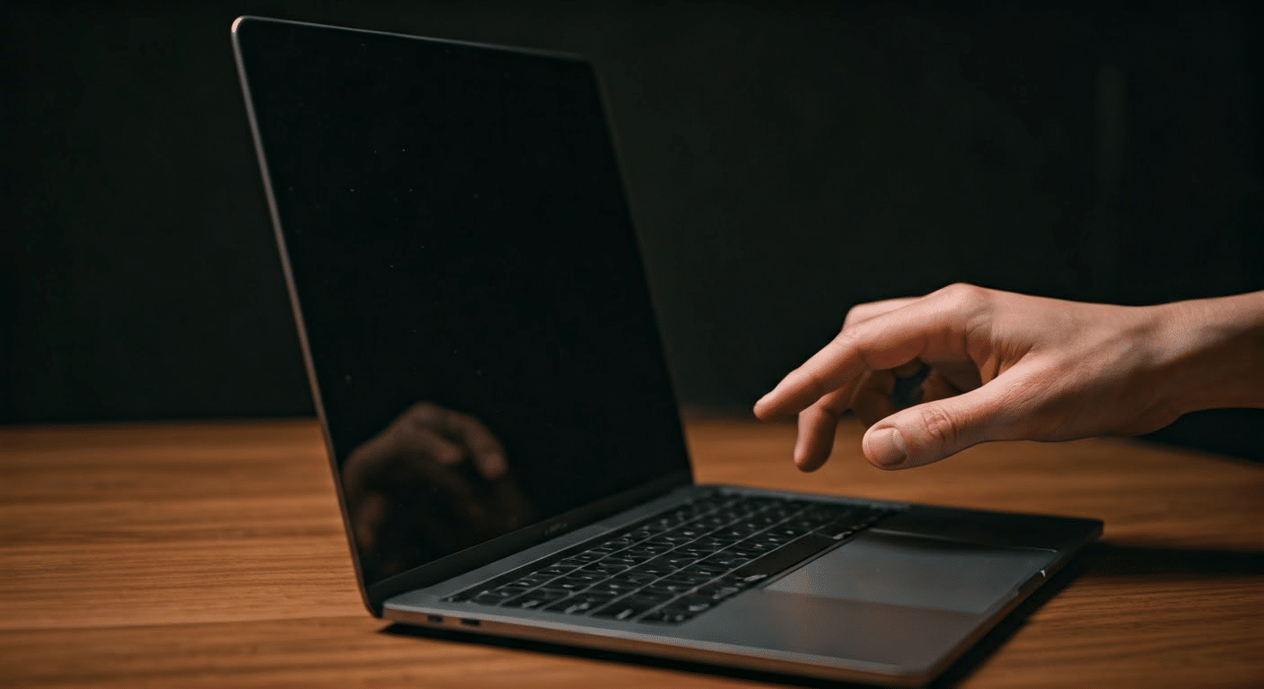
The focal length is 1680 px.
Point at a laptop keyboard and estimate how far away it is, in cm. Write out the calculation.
Position in the image: (679, 558)
Edges: (443, 599), (891, 512)
Apparent size = sqrt((891 - 443)**2 + (599 - 512)**2) = 456 px
Real size ~ 17.0 cm
Distance = focal length * real size / apparent size = 1680 * 17.0 / 456 = 62.6 cm
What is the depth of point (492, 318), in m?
0.69
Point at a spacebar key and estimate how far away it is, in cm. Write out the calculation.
Position in the image: (780, 559)
Edges: (727, 580), (829, 537)
Apparent size = sqrt((829 - 727)**2 + (580 - 537)**2) = 111 px
Real size ~ 4.2 cm
Distance = focal length * real size / apparent size = 1680 * 4.2 / 111 = 63.6 cm
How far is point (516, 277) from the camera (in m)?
0.71
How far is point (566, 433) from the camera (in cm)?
71.9
